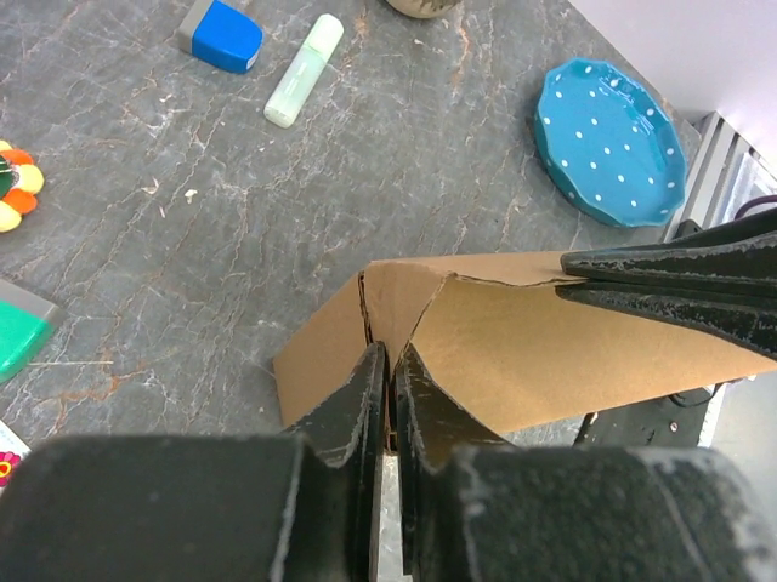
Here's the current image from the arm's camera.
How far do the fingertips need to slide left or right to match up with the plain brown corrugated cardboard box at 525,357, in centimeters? That's 5.1 cm to the right.
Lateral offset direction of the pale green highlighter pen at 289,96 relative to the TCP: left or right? I'm going with left.
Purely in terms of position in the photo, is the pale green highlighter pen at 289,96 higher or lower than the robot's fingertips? The pale green highlighter pen at 289,96 is higher in the photo.
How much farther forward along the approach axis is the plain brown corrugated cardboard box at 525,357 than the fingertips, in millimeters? Still 16 mm.
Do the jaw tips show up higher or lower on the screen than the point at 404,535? In the 2D image, the jaw tips appear higher than the point at 404,535.
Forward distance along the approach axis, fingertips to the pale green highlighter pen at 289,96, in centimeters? 26.8 cm more.
